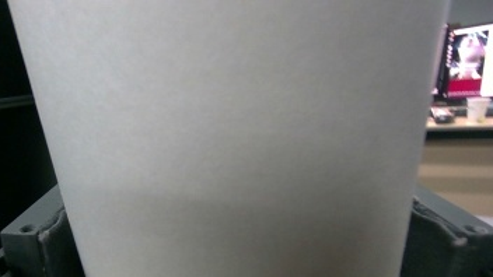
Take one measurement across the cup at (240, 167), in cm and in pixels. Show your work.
Actual span: about 6.6 cm
Endpoints: (55, 167), (416, 167)
Span in the image = 416 - 55 = 361 px
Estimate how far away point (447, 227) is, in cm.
6.3
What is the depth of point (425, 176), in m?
1.412
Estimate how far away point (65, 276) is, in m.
0.070
